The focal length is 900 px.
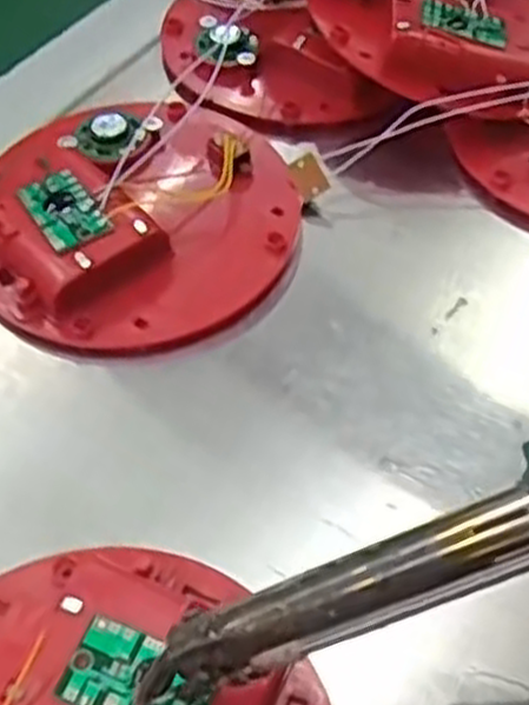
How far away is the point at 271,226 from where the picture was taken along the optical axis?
0.332m

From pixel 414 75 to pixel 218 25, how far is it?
9.7 centimetres

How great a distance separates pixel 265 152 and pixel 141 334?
3.83 inches

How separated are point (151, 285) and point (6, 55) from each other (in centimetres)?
31.8

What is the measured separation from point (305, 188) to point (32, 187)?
0.100 metres

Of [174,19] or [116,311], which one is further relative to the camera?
[174,19]

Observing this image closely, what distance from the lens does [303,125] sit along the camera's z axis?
36.9 cm

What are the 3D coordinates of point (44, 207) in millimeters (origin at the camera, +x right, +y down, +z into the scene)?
(-76, -51, 315)

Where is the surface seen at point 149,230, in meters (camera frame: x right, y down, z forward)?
(-0.040, -0.043, 0.312)

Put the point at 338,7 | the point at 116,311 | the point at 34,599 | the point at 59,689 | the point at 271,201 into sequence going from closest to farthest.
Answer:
the point at 59,689
the point at 34,599
the point at 116,311
the point at 271,201
the point at 338,7

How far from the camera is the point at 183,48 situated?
394 mm

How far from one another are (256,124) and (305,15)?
0.054m

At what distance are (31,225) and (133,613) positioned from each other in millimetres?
140

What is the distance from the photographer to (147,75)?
398 mm

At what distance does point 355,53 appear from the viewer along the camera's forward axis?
1.150 feet

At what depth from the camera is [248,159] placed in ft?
1.130

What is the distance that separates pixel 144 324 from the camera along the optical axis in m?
0.307

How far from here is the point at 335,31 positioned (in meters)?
0.355

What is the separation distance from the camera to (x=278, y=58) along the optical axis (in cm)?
37.8

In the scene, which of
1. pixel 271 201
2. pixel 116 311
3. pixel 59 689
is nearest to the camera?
pixel 59 689

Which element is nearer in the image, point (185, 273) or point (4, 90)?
point (185, 273)

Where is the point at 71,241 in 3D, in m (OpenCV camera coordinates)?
(-0.065, -0.038, 0.305)

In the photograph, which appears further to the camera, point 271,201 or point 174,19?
point 174,19
